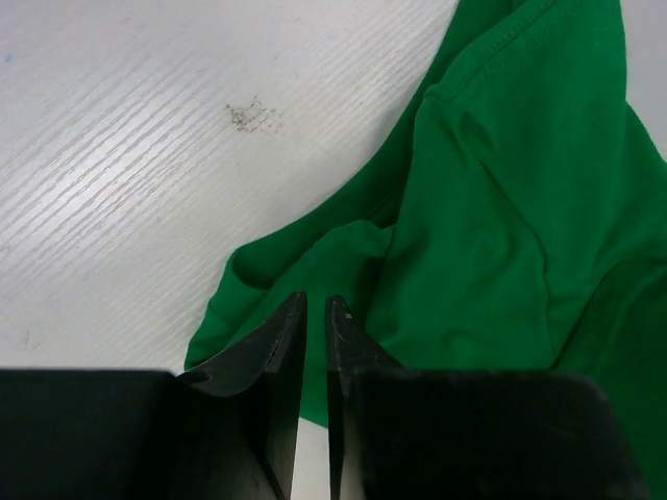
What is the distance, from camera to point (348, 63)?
17.3 centimetres

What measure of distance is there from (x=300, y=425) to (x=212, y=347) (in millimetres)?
63

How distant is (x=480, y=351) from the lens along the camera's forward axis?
0.197 m

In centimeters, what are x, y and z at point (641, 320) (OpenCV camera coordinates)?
(14.5, 2.9, 18.7)

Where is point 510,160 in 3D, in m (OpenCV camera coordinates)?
(0.073, -0.039, 0.163)

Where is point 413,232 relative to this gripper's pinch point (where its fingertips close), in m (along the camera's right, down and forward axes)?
(0.039, -0.027, 0.013)

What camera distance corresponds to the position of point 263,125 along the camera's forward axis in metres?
0.171

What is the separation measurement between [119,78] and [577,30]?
17.7 cm

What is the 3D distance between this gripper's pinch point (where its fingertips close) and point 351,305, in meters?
0.034

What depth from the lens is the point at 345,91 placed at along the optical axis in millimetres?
175

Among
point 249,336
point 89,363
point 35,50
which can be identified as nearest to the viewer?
point 249,336

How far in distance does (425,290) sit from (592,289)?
0.093 m

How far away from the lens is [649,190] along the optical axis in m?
0.180

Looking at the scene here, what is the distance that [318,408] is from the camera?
0.637ft

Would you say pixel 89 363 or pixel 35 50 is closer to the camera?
pixel 35 50

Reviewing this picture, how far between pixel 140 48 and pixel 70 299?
10.6 centimetres

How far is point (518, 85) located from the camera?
0.157m

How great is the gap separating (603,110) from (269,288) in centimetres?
15.3

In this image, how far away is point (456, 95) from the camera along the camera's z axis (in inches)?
6.08

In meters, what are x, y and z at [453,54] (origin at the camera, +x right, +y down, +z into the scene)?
(0.054, -0.088, 0.176)

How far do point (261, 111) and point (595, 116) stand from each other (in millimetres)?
135

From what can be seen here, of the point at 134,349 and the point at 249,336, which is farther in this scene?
the point at 134,349

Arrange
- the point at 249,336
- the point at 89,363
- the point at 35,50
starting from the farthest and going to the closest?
the point at 89,363 → the point at 35,50 → the point at 249,336

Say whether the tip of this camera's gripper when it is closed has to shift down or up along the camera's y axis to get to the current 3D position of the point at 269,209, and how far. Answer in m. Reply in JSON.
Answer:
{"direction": "up", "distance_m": 0.038}

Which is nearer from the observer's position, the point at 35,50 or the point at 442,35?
the point at 35,50

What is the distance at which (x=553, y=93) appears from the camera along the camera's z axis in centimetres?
15.6

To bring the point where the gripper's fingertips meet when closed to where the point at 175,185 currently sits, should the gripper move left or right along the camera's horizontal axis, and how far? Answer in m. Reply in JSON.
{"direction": "left", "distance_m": 0.059}
